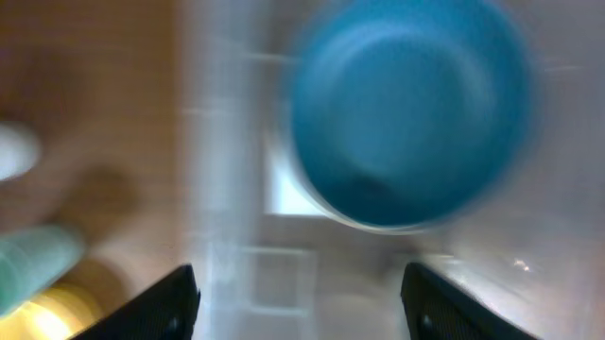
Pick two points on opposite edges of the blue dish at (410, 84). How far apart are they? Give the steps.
Real size ~ 21.6 cm
Opposite edges: (291, 114), (529, 114)
Size in the image = 529 - 291 = 238 px
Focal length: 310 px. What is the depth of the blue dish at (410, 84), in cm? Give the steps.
Depth = focal length * real size / size in the image = 310 * 21.6 / 238 = 28.1 cm
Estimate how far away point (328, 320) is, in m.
0.36
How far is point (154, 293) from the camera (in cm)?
7.3
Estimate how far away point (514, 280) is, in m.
0.35
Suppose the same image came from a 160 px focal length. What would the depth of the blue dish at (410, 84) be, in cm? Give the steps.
Depth = focal length * real size / size in the image = 160 * 21.6 / 238 = 14.5 cm
